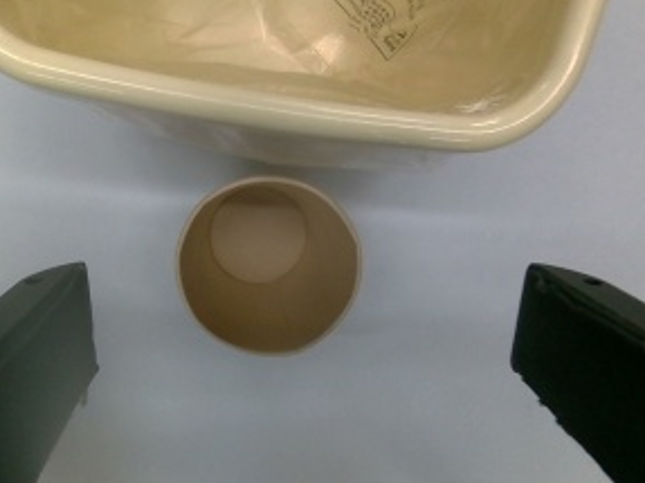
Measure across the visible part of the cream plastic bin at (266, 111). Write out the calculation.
Actual size ≈ 13.6 cm
Opposite edges: (12, 75), (578, 75)
Size in pixels = 578 - 12 = 566 px
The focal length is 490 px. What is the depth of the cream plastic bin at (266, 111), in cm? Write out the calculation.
Distance from the camera = focal length × actual size / size in pixels = 490 × 13.6 / 566 = 11.8 cm
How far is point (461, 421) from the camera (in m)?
0.30
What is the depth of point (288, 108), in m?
0.12
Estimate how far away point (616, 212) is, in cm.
27.9
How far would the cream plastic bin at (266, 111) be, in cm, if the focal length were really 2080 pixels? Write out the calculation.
Distance from the camera = focal length × actual size / size in pixels = 2080 × 13.6 / 566 = 50.0 cm
